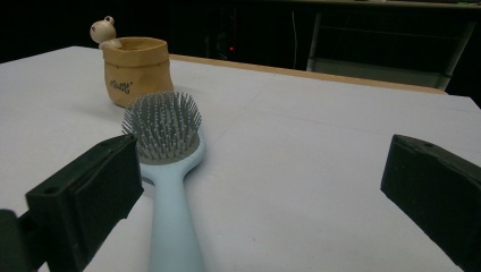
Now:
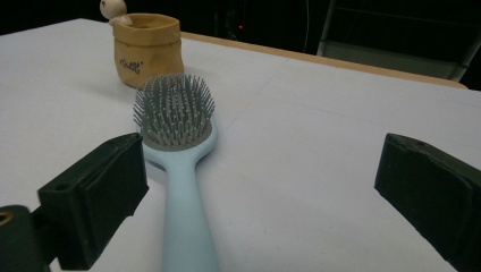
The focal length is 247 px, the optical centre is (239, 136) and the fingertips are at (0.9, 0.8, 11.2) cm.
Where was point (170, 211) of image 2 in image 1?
[158, 222]
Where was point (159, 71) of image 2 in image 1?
[148, 90]
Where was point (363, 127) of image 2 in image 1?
[352, 135]
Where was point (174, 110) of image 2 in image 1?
[161, 125]
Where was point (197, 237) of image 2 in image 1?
[184, 246]
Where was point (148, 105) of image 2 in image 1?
[136, 122]
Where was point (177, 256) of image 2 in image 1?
[164, 266]
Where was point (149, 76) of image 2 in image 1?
[138, 95]
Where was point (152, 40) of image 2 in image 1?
[141, 61]
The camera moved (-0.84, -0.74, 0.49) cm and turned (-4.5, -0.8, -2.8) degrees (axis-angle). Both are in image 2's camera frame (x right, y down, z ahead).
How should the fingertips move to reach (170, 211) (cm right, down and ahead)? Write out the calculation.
Match in image 1: (158, 222)
Lens distortion: small
With the camera's turn undone = (158, 222) rotated by (4.5, 0.8, 2.8) degrees = (160, 197)
Parallax in y = 197 - 211 = -14 px
Pixels from centre = 197 - 136 = 61 px
Depth = (focal length * move down - pixels from centre * move ahead) / parallax = (247 * (-0.74) - 61 * 0.49) / (-14) = (-182.78 - 29.89) / (-14) = -212.67 / (-14) = 15.2 cm
Right of the camera = (x - centre x) * depth / focal length = (170 - 239) * 15.2 / 247 = -4.2 cm
Down from the camera = (y - centre y) * depth / focal length = (211 - 136) * 15.2 / 247 = 4.6 cm
Offset = (right, down, depth) - fingertips = (-4.2, 4.6, 15.2) - (0.9, 0.8, 11.2) = (-5.1, 3.8, 4.0) cm
Between the fingers? no
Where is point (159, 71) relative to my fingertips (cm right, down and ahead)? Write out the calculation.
Match in image 1: (148, 90)
Lens distortion: small
With the camera's turn undone = (148, 90) rotated by (4.5, 0.8, 2.8) degrees = (153, 65)
Parallax in x = 153 - 159 = -6 px, too small to triangulate
Estimated depth ≈ 29.4 cm
Right of the camera = (x - centre x) * depth / focal length = (159 - 239) * 29.4 / 247 = -9.5 cm
Down from the camera = (y - centre y) * depth / focal length = (71 - 136) * 29.4 / 247 = -7.7 cm
Offset = (right, down, depth) - fingertips = (-9.5, -7.7, 29.4) - (0.9, 0.8, 11.2) = (-10.4, -8.5, 18.2) cm
Between the fingers? no
